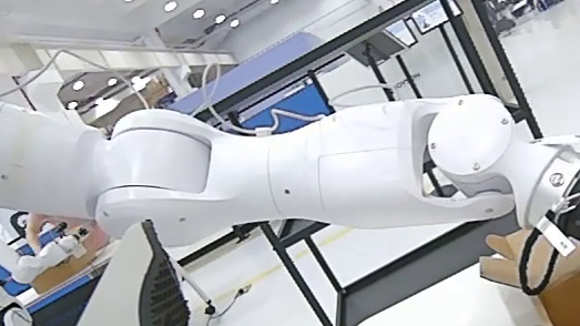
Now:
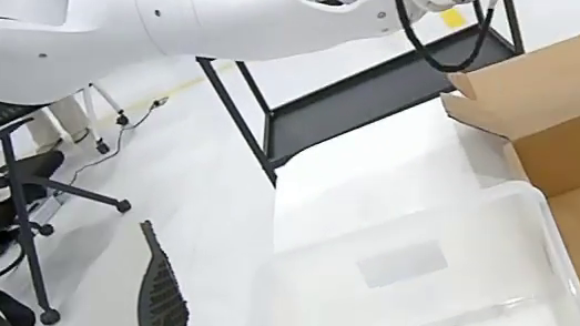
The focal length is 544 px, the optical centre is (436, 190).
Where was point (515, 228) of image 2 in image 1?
out of view
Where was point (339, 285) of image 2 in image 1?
out of view
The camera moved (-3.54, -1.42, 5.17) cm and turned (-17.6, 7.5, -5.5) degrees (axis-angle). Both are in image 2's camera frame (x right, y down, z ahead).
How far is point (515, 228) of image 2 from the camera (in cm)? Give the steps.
Match in image 1: out of view, so can't triangulate
Estimated depth: about 35.8 cm
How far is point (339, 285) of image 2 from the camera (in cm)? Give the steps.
Match in image 1: out of view, so can't triangulate
Estimated depth: about 37.3 cm
